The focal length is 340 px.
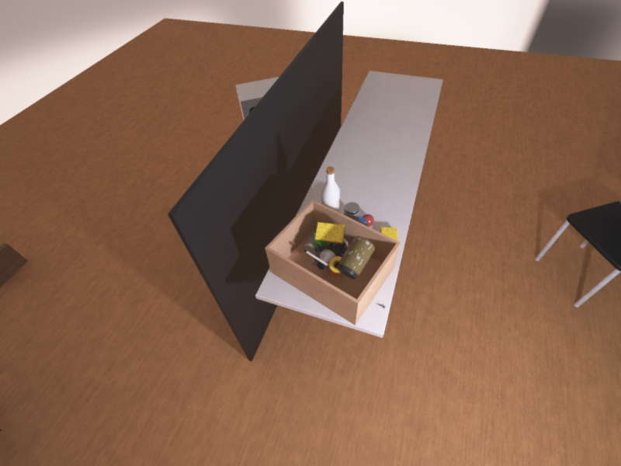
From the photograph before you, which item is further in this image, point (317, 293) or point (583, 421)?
point (583, 421)

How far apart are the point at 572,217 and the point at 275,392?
2095mm

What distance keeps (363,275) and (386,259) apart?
7.26 inches

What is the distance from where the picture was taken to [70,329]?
7.577 feet

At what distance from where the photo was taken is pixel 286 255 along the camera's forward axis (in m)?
1.426

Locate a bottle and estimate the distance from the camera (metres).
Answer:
[331,191], 1.386 metres

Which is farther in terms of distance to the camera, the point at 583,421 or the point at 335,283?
the point at 583,421

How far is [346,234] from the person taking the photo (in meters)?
1.412

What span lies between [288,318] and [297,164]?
1.013m

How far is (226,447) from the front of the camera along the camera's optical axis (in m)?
1.834

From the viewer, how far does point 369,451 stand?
5.876 feet

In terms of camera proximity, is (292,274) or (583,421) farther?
(583,421)

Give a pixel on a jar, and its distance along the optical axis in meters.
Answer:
(355, 257), 1.177 meters

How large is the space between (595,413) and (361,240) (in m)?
1.787

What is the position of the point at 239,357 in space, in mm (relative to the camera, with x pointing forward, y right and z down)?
(2135, -443, 778)

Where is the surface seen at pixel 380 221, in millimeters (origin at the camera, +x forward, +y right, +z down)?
(1543, 317, -51)

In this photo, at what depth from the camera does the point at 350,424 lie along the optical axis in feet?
6.148

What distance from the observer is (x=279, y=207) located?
193.2 centimetres

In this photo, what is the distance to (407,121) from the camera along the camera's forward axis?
2.017m

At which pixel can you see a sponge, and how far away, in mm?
(330, 233), 1310 mm
